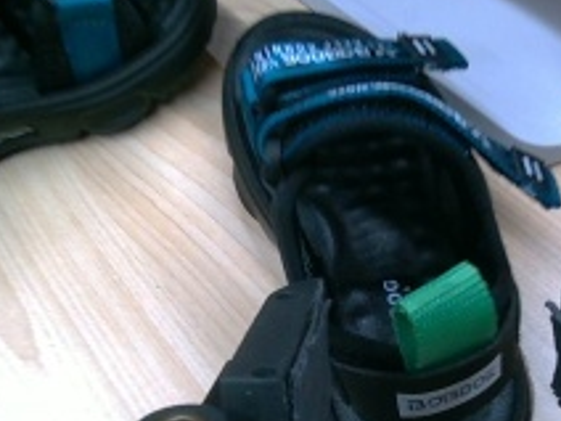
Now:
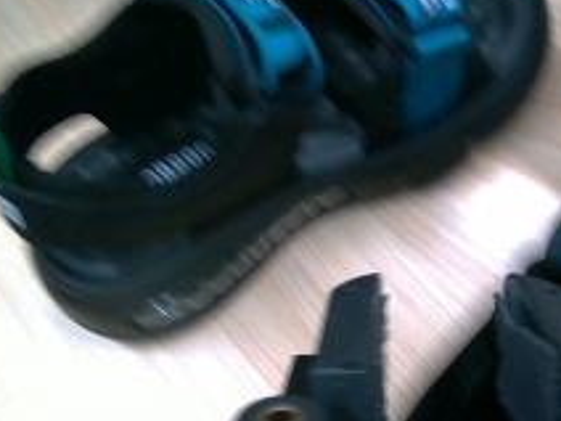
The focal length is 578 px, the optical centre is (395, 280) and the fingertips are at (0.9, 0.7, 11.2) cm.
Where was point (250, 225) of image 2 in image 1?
out of view
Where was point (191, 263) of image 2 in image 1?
out of view
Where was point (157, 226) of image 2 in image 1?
out of view
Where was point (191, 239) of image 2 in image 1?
out of view
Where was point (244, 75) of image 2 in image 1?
out of view
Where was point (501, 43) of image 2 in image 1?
[167, 12]
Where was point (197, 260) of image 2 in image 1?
out of view
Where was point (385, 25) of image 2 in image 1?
out of view
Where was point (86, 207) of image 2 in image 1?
out of view
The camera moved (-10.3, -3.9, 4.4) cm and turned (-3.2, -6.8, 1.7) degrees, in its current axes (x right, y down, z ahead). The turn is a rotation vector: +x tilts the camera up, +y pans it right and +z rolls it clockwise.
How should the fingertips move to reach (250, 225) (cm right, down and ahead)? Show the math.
Same point in image 1: out of view, so can't triangulate
Estimated depth: about 18.0 cm
Right of the camera = (x - centre x) * depth / focal length = (250 - 395) * 18.0 / 578 = -4.5 cm
Down from the camera = (y - centre y) * depth / focal length = (225 - 280) * 18.0 / 578 = -1.7 cm
From the fingertips = (right, down, depth) - fingertips = (-4.5, -1.7, 18.0) - (0.9, 0.7, 11.2) = (-5.4, -2.4, 6.8) cm
Between the fingers? no
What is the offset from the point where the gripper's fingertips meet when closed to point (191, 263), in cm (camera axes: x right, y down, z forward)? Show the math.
Same point in image 1: out of view, so can't triangulate
Estimated depth: about 17.5 cm
Right of the camera = (x - centre x) * depth / focal length = (191 - 395) * 17.5 / 578 = -6.2 cm
Down from the camera = (y - centre y) * depth / focal length = (263 - 280) * 17.5 / 578 = -0.5 cm
From the fingertips = (right, down, depth) - fingertips = (-6.2, -0.5, 17.5) - (0.9, 0.7, 11.2) = (-7.1, -1.2, 6.3) cm
Between the fingers? no
